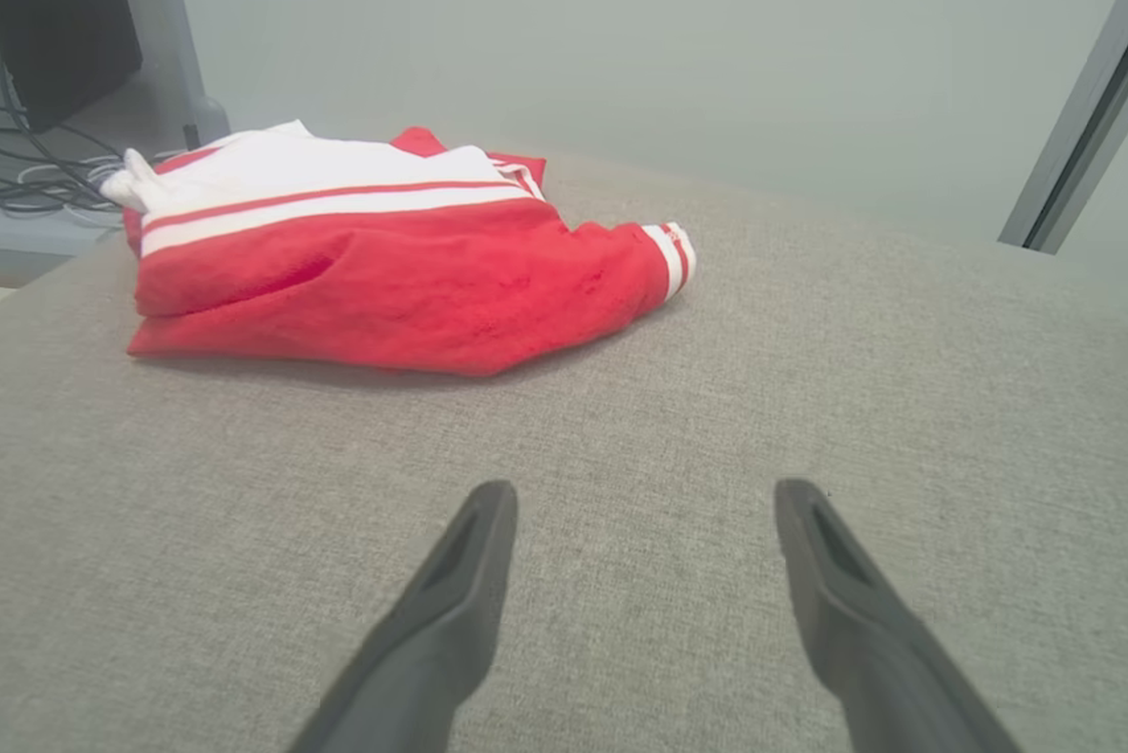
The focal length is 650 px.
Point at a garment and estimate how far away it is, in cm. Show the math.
Position in the image: (344, 252)
Edges: (130, 233), (695, 267)
Span in pixels = √((695 − 130)² + (267 − 233)²) = 566 px
True span ≈ 19.5 cm
Distance = focal length × true span ÷ span in pixels = 650 × 19.5 ÷ 566 = 22.4 cm
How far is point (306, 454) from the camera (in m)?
0.197
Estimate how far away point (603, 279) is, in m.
0.244
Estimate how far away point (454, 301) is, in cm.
21.6
